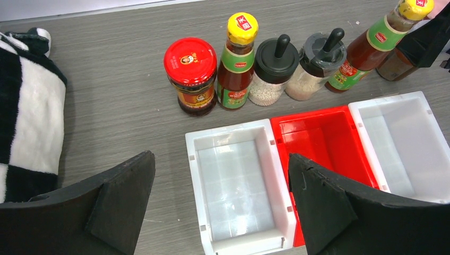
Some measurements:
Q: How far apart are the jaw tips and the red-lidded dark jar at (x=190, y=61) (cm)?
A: 17 cm.
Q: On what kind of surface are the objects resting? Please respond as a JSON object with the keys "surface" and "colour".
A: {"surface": "wood-grain tabletop", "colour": "grey"}
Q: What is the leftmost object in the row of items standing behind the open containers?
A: A jar with a red lid
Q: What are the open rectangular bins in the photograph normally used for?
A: They are normally used for storing or sorting items.
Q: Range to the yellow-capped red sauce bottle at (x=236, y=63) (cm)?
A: 27 cm.
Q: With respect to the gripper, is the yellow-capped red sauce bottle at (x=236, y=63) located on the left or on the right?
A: Right.
